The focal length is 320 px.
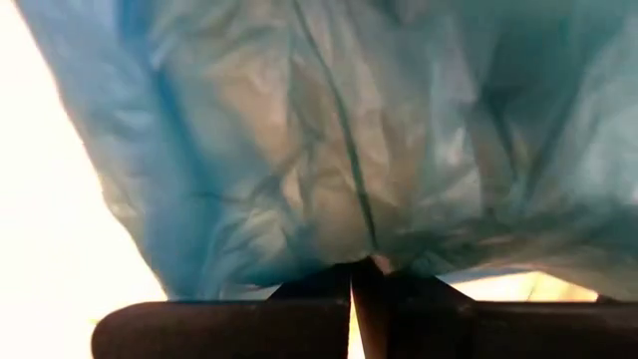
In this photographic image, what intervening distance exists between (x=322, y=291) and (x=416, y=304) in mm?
17

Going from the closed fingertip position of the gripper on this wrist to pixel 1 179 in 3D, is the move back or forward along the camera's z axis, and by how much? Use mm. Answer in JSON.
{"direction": "forward", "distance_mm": 131}

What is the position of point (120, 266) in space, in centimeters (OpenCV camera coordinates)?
(-15.7, 6.5, 25.0)

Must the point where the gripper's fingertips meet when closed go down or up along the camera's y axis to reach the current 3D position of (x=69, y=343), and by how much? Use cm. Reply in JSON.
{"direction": "down", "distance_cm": 10.4}

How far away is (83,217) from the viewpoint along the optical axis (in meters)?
0.25

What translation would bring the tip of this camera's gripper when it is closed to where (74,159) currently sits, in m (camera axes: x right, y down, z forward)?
(-0.201, -0.038, 0.137)

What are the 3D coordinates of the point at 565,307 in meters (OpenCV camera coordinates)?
(0.027, 0.014, 0.035)

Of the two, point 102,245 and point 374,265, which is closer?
point 374,265

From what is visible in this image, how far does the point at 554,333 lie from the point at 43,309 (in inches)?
12.80

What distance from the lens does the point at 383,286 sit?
6.7 centimetres

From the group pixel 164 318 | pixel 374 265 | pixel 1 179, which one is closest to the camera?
pixel 164 318

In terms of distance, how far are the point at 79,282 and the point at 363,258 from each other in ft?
0.86

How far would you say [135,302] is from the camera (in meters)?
0.25

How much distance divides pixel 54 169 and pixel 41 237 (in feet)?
0.17

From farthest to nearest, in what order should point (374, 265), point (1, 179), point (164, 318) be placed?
point (1, 179) → point (374, 265) → point (164, 318)

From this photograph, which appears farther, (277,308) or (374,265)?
(374,265)

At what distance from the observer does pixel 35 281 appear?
0.24 m

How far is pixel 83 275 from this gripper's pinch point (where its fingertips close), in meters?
0.24

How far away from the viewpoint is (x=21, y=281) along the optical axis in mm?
241

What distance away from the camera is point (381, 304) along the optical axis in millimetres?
68

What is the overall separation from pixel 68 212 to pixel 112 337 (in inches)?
10.71

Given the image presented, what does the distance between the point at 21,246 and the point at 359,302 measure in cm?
28.4

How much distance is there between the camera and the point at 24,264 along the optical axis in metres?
0.24

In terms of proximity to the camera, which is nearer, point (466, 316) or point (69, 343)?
point (466, 316)

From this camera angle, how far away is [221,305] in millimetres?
35

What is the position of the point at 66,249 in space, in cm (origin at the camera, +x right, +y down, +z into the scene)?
(-19.6, 5.1, 24.5)

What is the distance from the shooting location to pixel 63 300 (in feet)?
0.80
